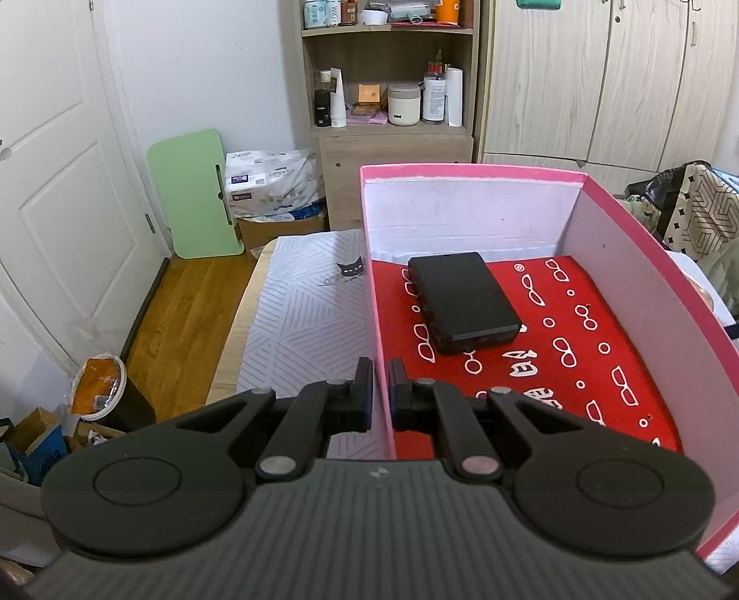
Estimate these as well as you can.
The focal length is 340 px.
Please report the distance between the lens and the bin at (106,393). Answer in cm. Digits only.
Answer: 70.4
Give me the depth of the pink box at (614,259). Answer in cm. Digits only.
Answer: 23.5
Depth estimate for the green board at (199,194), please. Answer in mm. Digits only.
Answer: 1283
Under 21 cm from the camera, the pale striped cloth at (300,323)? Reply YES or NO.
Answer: NO.
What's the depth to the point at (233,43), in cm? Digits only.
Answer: 93.7
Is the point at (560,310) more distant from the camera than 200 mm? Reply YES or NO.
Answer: YES.
